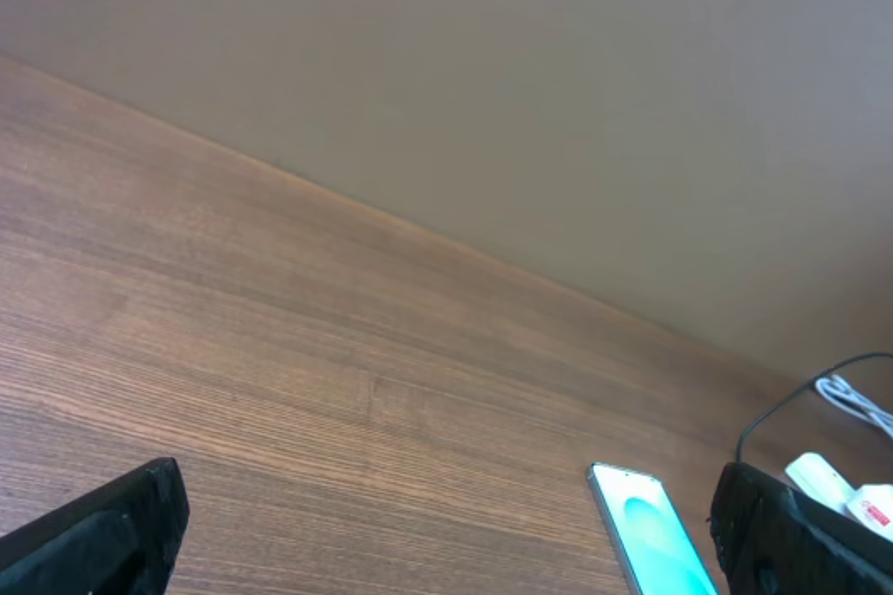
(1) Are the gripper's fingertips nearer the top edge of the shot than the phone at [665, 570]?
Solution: Yes.
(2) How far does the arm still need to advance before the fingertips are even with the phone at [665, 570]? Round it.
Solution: About 17 cm.
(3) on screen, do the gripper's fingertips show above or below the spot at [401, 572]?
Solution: The gripper's fingertips appear above the spot at [401, 572] in the shot.
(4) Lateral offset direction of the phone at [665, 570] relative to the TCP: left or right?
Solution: The phone at [665, 570]? right.
